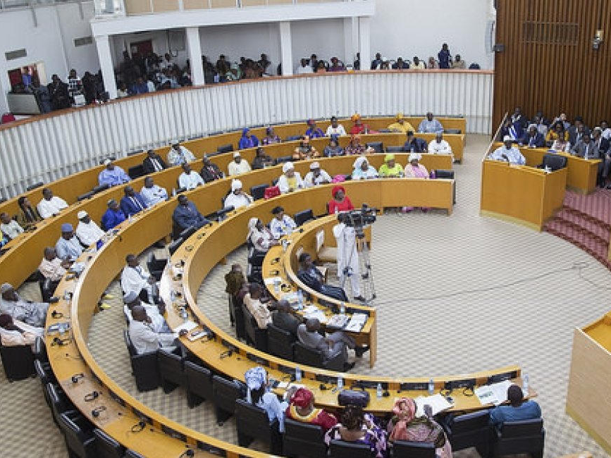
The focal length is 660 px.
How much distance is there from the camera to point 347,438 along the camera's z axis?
663cm

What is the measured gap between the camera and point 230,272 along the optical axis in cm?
986

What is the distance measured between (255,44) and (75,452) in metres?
18.6

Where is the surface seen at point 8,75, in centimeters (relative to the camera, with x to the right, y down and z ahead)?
(-770, -399, 1770)

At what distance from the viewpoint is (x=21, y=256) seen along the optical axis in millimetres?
11712

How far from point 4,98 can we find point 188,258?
379 inches

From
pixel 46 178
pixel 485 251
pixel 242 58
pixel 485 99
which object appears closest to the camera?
pixel 485 251

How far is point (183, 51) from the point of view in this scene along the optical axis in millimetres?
24367

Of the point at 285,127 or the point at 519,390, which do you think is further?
the point at 285,127

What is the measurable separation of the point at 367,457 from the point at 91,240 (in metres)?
7.85

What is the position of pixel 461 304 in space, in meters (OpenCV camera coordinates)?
(2.53, 1.22, 10.52)

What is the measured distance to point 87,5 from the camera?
20.6 meters

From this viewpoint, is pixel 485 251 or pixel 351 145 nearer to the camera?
pixel 485 251

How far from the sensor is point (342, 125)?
1866 centimetres

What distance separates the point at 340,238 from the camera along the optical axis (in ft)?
34.9

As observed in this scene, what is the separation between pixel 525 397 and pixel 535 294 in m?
3.94

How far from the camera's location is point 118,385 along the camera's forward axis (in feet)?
30.3

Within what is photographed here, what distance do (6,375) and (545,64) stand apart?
1340 cm

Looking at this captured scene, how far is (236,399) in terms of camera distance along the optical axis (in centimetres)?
766

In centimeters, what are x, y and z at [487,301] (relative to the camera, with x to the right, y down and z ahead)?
(297, 118, 1055)

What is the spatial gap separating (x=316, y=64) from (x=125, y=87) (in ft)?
19.7

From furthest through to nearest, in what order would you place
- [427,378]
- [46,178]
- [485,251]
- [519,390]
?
1. [46,178]
2. [485,251]
3. [427,378]
4. [519,390]

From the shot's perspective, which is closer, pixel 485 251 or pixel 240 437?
pixel 240 437
